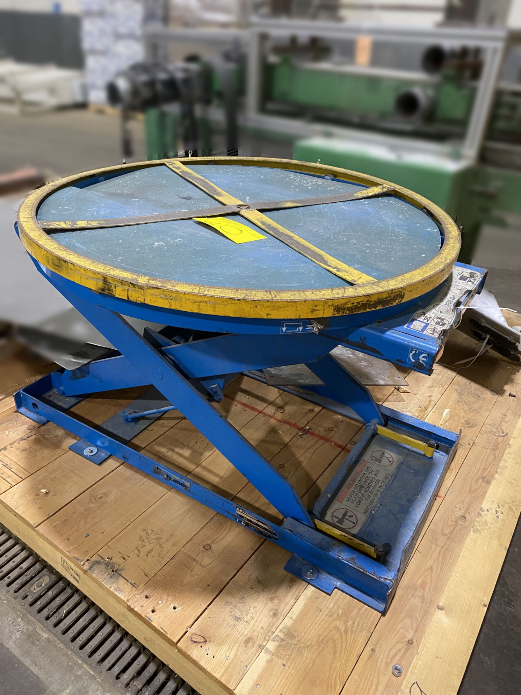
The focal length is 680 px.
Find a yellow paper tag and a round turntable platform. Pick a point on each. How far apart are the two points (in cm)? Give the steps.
Yellow paper tag: at (232, 229), depth ≈ 169.4 cm
Round turntable platform: at (276, 238), depth ≈ 166.9 cm
Offset in the image plane ≈ 11.1 cm
Depth offset = 169.4 - 166.9 = 2.5 cm
Total distance = sqrt(offset in the image plane^2 + depth offset^2) = sqrt(11.1^2 + 2.5^2) = 11.4 cm
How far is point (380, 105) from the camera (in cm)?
89.8
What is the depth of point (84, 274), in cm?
144.6
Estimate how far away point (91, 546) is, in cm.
173.0
